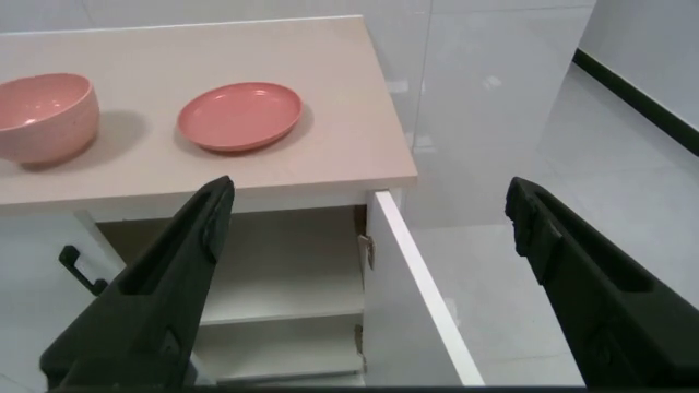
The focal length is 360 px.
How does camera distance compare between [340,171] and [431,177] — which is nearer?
[340,171]

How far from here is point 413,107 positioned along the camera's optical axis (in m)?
1.008

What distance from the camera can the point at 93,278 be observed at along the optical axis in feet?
1.655

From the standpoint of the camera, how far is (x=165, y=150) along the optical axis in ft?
1.491

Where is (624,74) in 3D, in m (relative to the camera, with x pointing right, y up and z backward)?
(1.319, 0.584, -1.667)

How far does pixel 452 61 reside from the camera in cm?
91.6

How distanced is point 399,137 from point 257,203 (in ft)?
0.639

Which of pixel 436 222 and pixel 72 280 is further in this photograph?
pixel 436 222

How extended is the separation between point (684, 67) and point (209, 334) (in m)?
1.963

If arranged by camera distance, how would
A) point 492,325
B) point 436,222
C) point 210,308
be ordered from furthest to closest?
point 436,222 > point 492,325 > point 210,308

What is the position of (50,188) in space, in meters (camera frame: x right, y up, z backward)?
(-0.339, 0.011, -0.408)

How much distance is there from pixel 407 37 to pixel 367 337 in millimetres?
692

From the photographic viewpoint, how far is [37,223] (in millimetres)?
416

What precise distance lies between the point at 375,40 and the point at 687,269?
1.215 m

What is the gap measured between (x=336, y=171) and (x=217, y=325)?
703 millimetres

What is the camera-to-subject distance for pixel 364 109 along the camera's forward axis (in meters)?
0.506

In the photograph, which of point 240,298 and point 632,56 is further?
point 632,56

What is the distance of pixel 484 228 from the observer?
4.145 feet

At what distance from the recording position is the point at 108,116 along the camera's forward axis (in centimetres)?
52.1

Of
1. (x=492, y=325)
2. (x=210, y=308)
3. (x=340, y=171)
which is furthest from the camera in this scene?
(x=492, y=325)

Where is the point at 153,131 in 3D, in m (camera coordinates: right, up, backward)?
(-0.263, 0.091, -0.487)

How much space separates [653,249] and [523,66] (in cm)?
80.0

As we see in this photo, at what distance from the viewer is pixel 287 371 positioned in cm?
85.4
